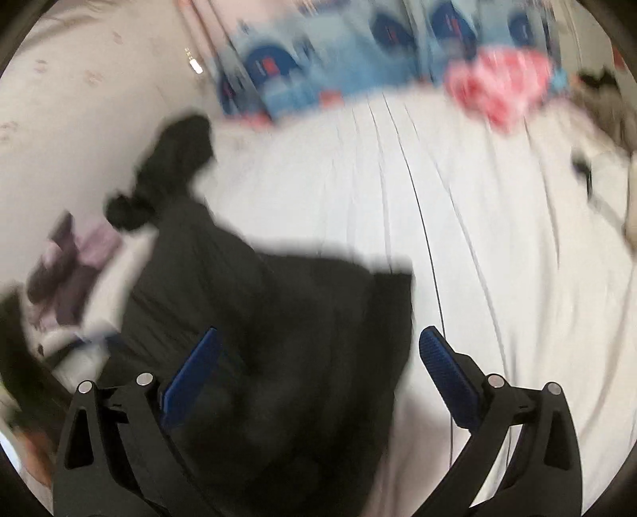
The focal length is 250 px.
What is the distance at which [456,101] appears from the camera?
0.576 meters

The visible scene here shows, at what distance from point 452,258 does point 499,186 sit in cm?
20.4

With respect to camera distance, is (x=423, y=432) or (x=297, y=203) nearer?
(x=423, y=432)

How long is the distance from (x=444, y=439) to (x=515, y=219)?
31.0 centimetres

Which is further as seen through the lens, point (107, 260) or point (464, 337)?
point (107, 260)

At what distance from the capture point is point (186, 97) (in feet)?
3.352

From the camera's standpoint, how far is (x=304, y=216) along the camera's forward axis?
0.452 m

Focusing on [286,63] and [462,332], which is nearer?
[462,332]

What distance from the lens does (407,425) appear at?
17.1 cm

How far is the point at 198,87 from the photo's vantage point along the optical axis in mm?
982

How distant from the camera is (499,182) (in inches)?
13.14

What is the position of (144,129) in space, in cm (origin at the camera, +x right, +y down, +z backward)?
(-88.4, -67.6, -89.1)

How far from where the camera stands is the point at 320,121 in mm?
865

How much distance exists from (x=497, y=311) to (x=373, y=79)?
101.2 centimetres

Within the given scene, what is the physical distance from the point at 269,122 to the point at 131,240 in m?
0.793

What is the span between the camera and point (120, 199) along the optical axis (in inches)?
24.60

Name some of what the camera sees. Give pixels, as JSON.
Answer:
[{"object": "pink cloth", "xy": [501, 87]}]

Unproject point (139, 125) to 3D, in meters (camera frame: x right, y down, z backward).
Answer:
(-0.904, -0.693, -0.855)
